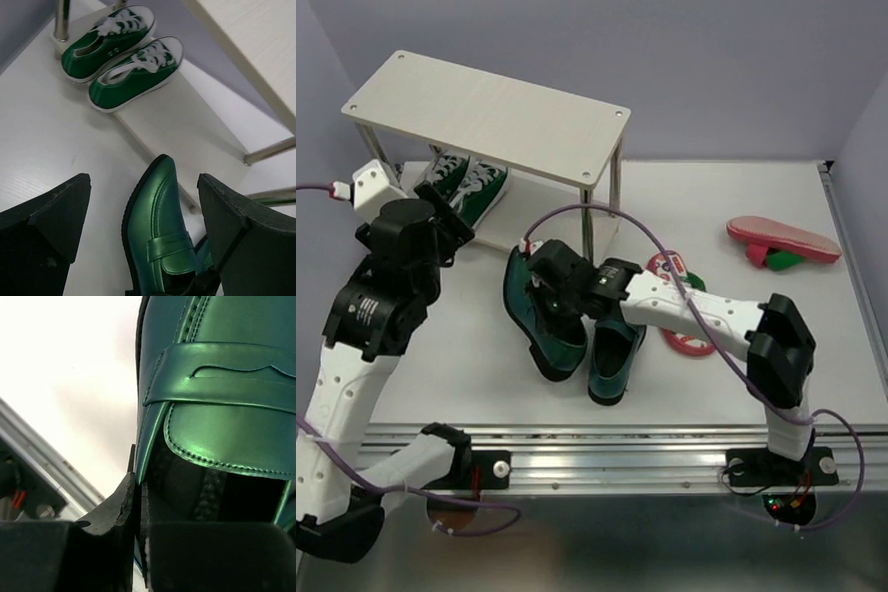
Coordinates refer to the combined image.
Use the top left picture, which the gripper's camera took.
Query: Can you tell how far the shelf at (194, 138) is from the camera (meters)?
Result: It's 0.529 meters away.
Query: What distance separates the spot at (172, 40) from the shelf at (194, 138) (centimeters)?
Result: They're about 22.4 centimeters apart.
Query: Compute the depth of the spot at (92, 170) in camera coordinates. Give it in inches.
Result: It's about 19.3 inches away.
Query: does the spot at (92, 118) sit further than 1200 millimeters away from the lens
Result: no
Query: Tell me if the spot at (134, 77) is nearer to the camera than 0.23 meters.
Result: no
